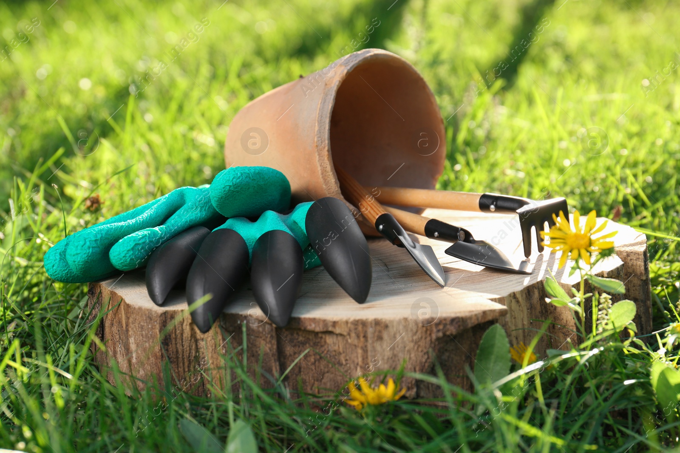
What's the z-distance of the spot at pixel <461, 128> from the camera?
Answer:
80.2 centimetres.
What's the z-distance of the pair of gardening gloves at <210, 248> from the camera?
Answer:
43.8 centimetres.
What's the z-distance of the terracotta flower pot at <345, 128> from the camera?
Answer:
63.2 centimetres.
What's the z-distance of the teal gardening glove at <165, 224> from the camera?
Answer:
47.8 centimetres.
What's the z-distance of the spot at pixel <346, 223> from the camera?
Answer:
44.6 centimetres.
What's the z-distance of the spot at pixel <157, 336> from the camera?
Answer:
42.7 centimetres.
